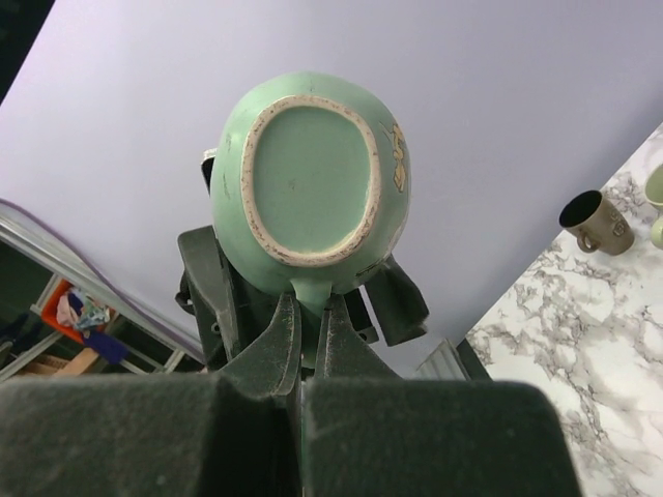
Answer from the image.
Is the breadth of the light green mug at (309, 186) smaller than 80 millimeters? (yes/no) yes
